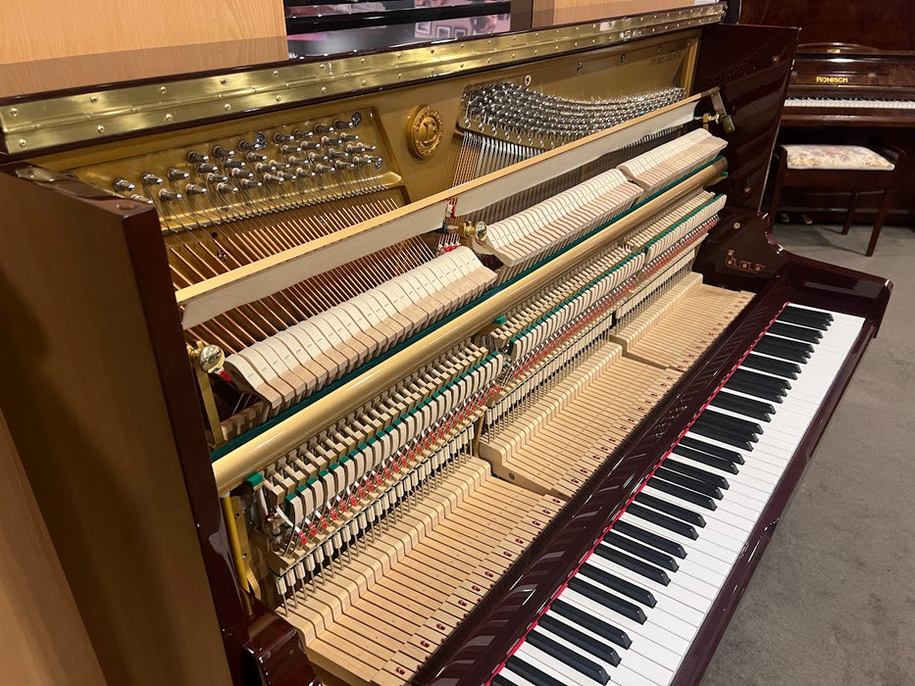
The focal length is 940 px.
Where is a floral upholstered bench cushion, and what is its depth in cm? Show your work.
Position in the image: (835, 158)
Endpoints: (786, 153), (891, 163)
Size in the image = √((891 - 786)² + (163 - 153)²) = 105 px
Real size ≈ 47.5 cm
Distance = focal length × real size / size in the image = 940 × 47.5 / 105 = 425.2 cm
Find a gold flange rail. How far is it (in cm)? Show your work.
Position in the image: (432, 343)
Endpoints: (217, 480), (723, 163)
Size in the image = √((723 - 217)² + (480 - 163)²) = 597 px
Real size ≈ 93.8 cm
Distance = focal length × real size / size in the image = 940 × 93.8 / 597 = 147.7 cm
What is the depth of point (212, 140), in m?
1.326
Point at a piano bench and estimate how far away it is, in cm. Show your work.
Position in the image: (838, 175)
Endpoints: (778, 165), (892, 184)
Size in the image = √((892 - 778)² + (184 - 165)²) = 116 px
Real size ≈ 52.1 cm
Distance = focal length × real size / size in the image = 940 × 52.1 / 116 = 422.2 cm
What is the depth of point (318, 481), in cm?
142.1
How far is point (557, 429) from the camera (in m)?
1.908
